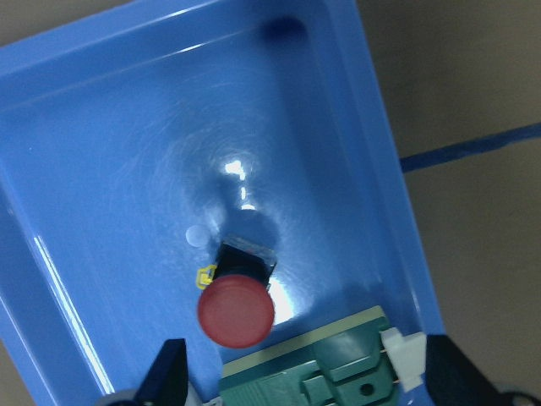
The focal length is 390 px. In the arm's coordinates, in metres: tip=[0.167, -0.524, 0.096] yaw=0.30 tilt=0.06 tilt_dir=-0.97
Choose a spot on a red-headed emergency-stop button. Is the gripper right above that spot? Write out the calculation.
Red-headed emergency-stop button: pixel (235, 309)
Going straight down, the gripper lands at: (289, 263)
Gap right in the image ≈ -0.031 m
Gap up in the image ≈ 0.002 m
Image right, in the arm's axes = (cos(yaw), sin(yaw)) = (cos(0.30), sin(0.30)) = (0.955, 0.296)
Image up, in the arm's axes = (-sin(yaw), cos(yaw)) = (-0.296, 0.955)
Move = gap right × image right + gap up × image up = -0.031 × (0.955, 0.296) + 0.002 × (-0.296, 0.955) = (-0.030, -0.007) m
Target = tip + move = (0.167, -0.524) + (-0.030, -0.007) = (0.137, -0.531) m
Distance to move = √((-0.030)² + (-0.007)²) = 0.031 m
Lined up (within 0.02 m)? 0.031 ≥ 0.02, so no
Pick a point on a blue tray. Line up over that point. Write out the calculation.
Blue tray: pixel (102, 168)
Going straight down, the gripper lands at: (289, 263)
Gap right in the image ≈ -0.118 m
Gap up in the image ≈ 0.067 m
Image right, in the arm's axes = (cos(yaw), sin(yaw)) = (cos(0.30), sin(0.30)) = (0.955, 0.296)
Image up, in the arm's axes = (-sin(yaw), cos(yaw)) = (-0.296, 0.955)
Move = gap right × image right + gap up × image up = -0.118 × (0.955, 0.296) + 0.067 × (-0.296, 0.955) = (-0.133, 0.029) m
Target = tip + move = (0.167, -0.524) + (-0.133, 0.029) = (0.034, -0.495) m
Distance to move = √((-0.133)² + 0.029²) = 0.136 m
Lined up to begin with (within 0.02 m)? 0.136 ≥ 0.02, so no
